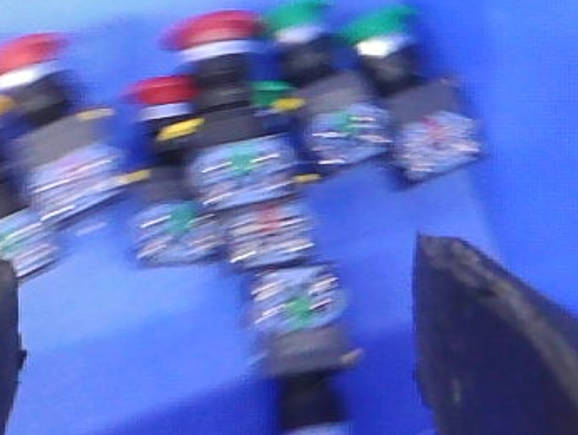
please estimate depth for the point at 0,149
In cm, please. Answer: 31.5 centimetres
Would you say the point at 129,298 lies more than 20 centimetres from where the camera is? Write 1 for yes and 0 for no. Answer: 1
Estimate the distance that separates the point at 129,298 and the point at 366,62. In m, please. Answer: 0.143 metres
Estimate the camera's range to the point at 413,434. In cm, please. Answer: 35.7 centimetres
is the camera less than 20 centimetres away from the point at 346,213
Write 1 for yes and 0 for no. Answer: 0
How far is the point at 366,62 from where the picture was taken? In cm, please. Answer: 36.0 centimetres
